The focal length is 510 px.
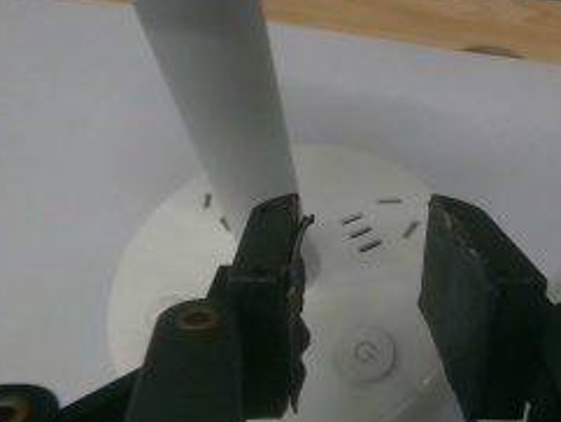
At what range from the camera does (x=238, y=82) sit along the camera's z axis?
101 millimetres

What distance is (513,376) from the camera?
73 mm

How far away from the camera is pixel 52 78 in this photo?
320 millimetres

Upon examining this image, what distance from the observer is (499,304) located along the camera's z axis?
0.228 ft

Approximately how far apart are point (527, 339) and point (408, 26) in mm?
295

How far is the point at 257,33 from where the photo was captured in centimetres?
9.7

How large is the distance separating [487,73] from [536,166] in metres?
0.068

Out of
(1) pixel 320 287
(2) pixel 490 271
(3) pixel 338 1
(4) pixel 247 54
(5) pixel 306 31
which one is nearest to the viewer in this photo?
(2) pixel 490 271

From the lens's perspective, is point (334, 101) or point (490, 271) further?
point (334, 101)

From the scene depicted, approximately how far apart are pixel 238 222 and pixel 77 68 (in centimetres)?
24.8

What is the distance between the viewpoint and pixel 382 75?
265mm

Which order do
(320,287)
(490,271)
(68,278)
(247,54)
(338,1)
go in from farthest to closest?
(338,1) > (68,278) > (320,287) > (247,54) > (490,271)

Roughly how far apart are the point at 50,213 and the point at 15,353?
70 mm

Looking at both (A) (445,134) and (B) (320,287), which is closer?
(B) (320,287)

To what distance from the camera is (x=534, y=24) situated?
0.306 metres

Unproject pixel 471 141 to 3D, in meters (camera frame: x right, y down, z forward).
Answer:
(0.086, -0.032, 0.224)

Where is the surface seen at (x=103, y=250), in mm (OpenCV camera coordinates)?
(-75, 17, 221)

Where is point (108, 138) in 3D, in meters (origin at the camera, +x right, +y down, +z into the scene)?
(-0.090, -0.038, 0.271)

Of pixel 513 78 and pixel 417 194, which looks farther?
pixel 513 78

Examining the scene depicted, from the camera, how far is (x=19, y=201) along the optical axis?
0.824ft

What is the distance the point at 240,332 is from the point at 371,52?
23.8 centimetres

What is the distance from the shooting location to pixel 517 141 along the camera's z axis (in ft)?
0.717

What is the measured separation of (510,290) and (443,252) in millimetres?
22
